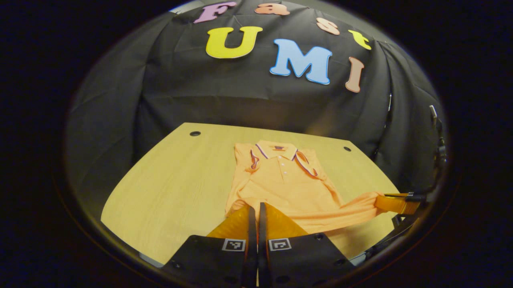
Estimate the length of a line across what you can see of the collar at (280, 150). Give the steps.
True span ≈ 16.4 cm
Opposite edges: (258, 148), (295, 153)
Span in pixels = √((295 − 258)² + (153 − 148)²) = 37 px
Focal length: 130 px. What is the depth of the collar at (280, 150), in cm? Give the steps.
Distance from the camera = focal length × true span / span in pixels = 130 × 16.4 / 37 = 57.6 cm
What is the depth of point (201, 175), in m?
0.372
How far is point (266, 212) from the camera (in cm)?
12.1
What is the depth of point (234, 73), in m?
0.633
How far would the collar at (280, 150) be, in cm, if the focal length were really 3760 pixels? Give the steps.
Distance from the camera = focal length × true span / span in pixels = 3760 × 16.4 / 37 = 1666.6 cm
